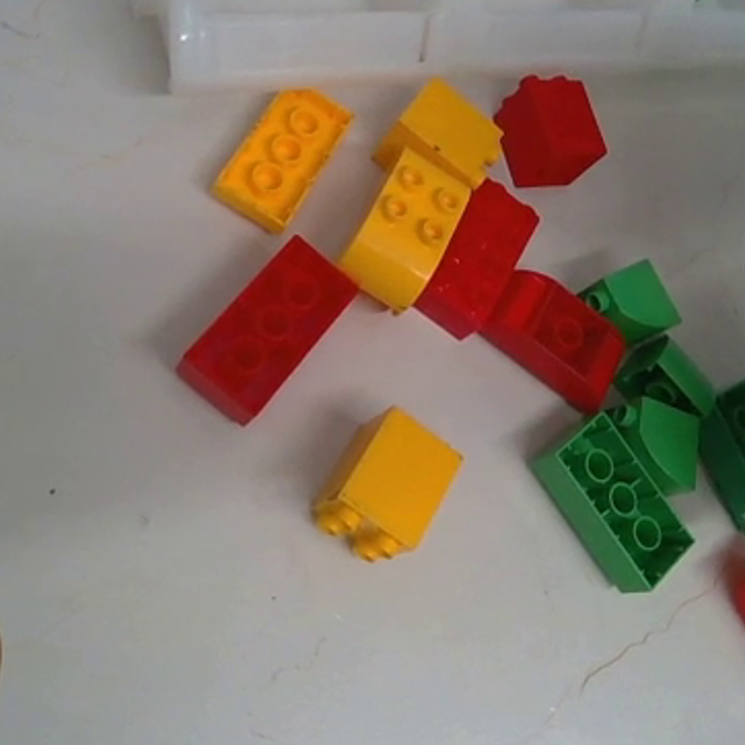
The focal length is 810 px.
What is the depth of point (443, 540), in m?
0.303
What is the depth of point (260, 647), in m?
0.266
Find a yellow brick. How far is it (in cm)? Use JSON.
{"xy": [398, 245], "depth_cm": 29.3}
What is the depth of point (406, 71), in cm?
33.5
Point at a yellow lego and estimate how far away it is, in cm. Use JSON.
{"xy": [389, 482], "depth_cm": 26.9}
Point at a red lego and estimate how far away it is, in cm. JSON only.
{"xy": [256, 342], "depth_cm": 27.7}
